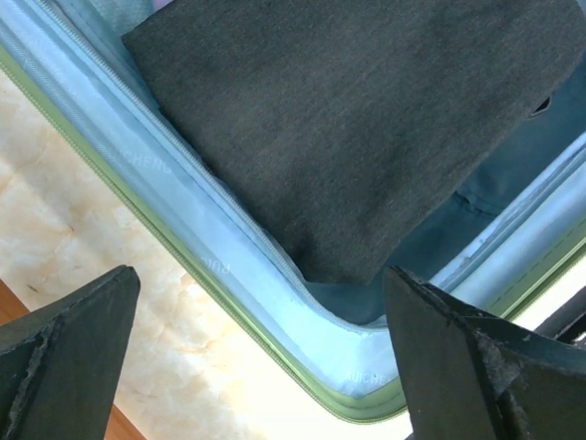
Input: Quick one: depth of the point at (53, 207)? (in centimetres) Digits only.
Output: 31.8
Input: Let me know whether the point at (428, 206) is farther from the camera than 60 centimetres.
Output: No.
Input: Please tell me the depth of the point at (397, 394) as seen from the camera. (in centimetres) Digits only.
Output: 27.3
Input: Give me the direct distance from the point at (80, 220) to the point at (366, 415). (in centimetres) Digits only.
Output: 24.9
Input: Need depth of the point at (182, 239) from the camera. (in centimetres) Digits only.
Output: 24.0
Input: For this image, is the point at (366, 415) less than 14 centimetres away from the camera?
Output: No.
